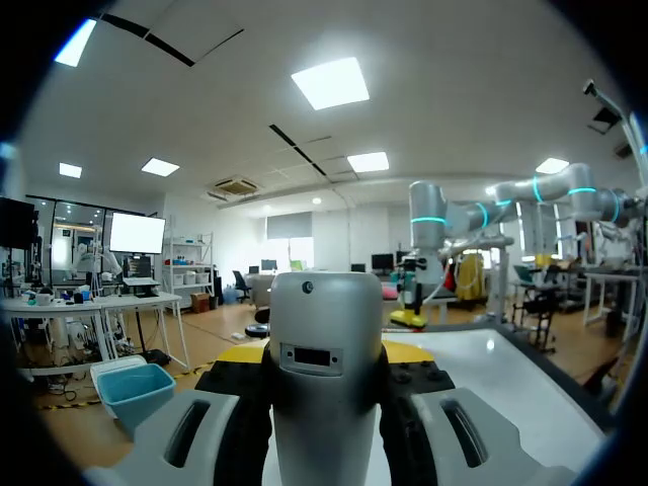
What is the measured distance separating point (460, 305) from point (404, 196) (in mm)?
2694

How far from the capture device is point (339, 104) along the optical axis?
1884 millimetres

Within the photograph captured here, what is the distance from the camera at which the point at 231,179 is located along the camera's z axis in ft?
11.89

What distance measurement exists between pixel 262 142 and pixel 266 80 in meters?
1.13

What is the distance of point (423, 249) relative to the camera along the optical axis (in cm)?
54.0

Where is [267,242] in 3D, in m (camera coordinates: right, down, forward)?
(-1.692, -0.215, 5.765)

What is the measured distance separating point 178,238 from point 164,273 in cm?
83.3

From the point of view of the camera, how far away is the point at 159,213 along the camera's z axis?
3627 mm

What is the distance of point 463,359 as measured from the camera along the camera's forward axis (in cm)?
43.2

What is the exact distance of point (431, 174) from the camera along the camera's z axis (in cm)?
354.8

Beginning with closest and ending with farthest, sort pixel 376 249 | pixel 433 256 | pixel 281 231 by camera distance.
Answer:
pixel 433 256, pixel 376 249, pixel 281 231

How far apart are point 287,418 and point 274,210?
18.658 ft

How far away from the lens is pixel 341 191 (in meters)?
4.42

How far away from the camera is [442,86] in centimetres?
141.3

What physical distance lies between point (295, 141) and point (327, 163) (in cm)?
85.2

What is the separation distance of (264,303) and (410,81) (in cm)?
444.4

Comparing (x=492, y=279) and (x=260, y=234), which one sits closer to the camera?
(x=492, y=279)

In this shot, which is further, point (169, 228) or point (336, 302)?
point (169, 228)

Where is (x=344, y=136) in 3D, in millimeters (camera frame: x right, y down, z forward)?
(203, -1487, 2512)

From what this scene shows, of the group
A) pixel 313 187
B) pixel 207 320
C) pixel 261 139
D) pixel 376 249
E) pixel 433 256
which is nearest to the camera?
pixel 433 256

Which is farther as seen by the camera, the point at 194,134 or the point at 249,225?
the point at 249,225

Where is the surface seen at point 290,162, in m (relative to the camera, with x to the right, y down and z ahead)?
(-0.626, -1.408, 3.202)

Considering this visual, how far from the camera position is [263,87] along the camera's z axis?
1526 millimetres
